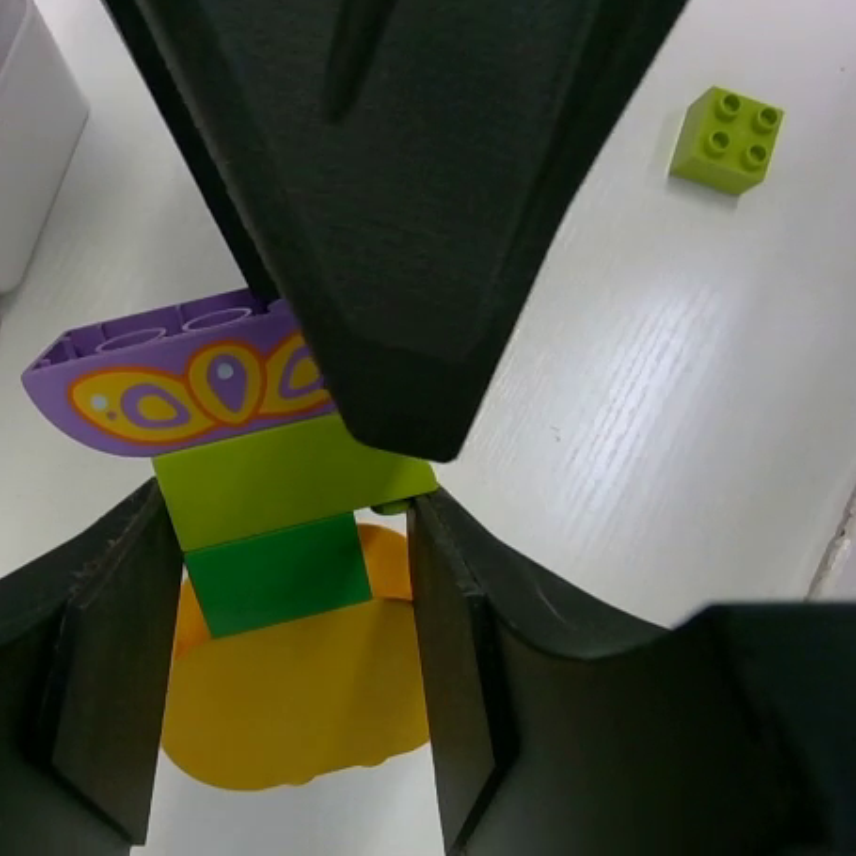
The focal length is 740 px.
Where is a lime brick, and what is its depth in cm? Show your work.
Location: (730, 130)
Opposite edges: (684, 127), (770, 155)
Apparent size = sqrt((770 - 684)**2 + (155 - 127)**2) = 90 px
Physical size ~ 3.5 cm
Depth = focal length * physical size / apparent size = 740 * 3.5 / 90 = 28.8 cm
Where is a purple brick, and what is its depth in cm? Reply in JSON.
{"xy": [213, 367], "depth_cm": 11.9}
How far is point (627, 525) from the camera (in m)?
0.30
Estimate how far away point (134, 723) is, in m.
0.11
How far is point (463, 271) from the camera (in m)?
0.07
